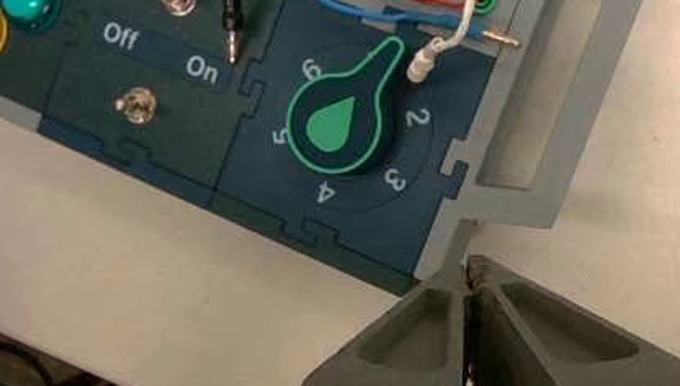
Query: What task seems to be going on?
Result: Manipulating a board with switches, wires and a dial
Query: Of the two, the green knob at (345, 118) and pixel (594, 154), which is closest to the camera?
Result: the green knob at (345, 118)
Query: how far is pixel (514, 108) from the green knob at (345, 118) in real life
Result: 79 mm
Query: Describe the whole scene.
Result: A dark blue and green panel with puzzle-like seams and a gray frame rests on a pale surface. It has a green-outlined rotary dial ringed by numbers, a metal toggle switch near Off and On labels, and some loose wires. The dark gripper fingers reach in from the bottom right.
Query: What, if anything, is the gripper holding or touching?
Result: It seems to be at the corner of the board's gray frame
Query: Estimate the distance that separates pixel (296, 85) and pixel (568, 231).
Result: 151 mm
